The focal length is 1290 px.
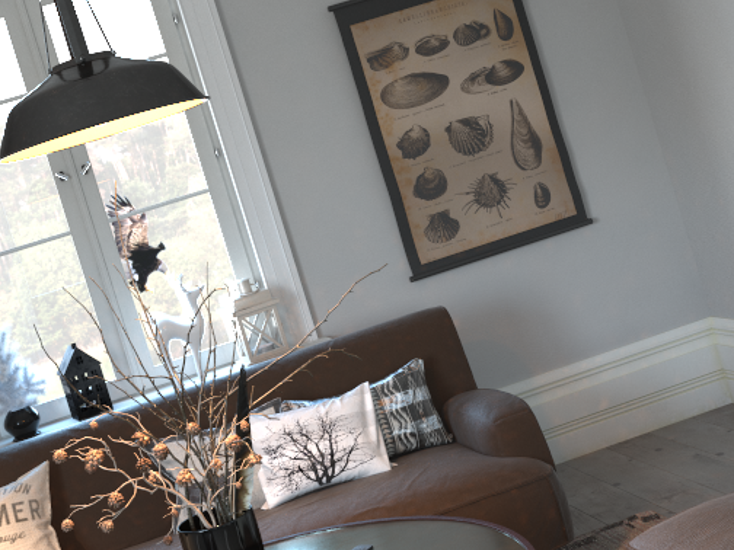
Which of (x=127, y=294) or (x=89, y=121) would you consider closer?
(x=89, y=121)

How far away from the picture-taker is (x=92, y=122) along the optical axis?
8.50 feet

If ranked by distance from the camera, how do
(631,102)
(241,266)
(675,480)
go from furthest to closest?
(631,102)
(241,266)
(675,480)

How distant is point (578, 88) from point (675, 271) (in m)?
0.85

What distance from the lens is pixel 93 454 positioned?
2.79 meters

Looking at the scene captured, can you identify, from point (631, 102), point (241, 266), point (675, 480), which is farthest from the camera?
point (631, 102)

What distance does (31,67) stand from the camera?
15.9 ft

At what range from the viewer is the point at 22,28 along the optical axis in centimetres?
483

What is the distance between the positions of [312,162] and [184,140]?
512 millimetres

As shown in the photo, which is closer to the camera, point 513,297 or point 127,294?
point 127,294

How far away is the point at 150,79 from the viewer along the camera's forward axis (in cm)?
268

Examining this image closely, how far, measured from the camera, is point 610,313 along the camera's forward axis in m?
5.40

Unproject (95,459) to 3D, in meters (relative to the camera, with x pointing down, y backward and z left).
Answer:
(0.40, -2.79, 0.59)

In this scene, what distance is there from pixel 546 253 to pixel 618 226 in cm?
32

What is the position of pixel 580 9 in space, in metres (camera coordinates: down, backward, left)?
(-1.08, -5.33, -0.86)

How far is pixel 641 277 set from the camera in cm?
543

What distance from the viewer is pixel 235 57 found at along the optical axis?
16.4 feet

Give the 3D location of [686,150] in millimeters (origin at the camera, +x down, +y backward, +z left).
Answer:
(-494, -5241, -1249)

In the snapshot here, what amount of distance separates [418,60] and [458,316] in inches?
40.6

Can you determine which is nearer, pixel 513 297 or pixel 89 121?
pixel 89 121

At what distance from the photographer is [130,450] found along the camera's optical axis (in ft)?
14.2

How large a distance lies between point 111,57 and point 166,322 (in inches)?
83.9

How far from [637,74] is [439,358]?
5.33ft
